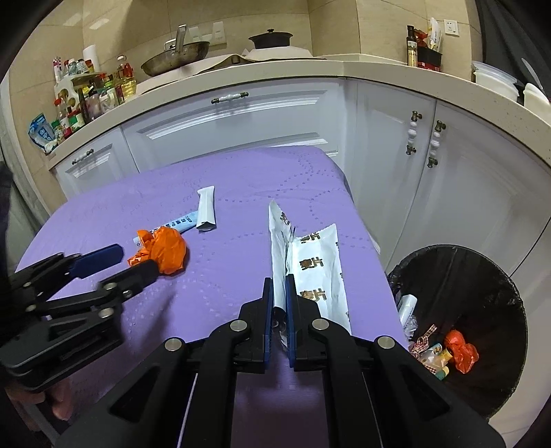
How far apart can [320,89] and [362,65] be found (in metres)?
0.187

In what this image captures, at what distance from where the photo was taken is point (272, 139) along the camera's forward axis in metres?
0.701

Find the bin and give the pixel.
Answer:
[482,276]

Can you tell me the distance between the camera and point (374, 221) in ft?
2.420

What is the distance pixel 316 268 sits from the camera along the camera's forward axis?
138mm

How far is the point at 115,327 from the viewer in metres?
0.071

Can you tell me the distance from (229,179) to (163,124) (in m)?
0.497

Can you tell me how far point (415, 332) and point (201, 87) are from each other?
79.8 centimetres

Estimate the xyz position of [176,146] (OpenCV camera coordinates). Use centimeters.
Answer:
(-34.9, -29.2, 61.9)

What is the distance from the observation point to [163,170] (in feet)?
1.167

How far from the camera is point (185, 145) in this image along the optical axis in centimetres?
62.8

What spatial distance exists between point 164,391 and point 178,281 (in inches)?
5.49

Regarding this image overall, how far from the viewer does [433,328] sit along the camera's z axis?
257 millimetres

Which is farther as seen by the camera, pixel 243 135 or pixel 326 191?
pixel 243 135

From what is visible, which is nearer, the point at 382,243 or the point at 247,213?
the point at 247,213

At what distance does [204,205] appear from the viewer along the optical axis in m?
0.226

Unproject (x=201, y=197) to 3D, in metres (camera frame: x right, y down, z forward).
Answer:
(-0.094, -0.041, 0.242)

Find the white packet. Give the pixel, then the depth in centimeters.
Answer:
(310,269), 13.8 centimeters

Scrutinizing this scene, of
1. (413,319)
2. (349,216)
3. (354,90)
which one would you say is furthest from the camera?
(354,90)
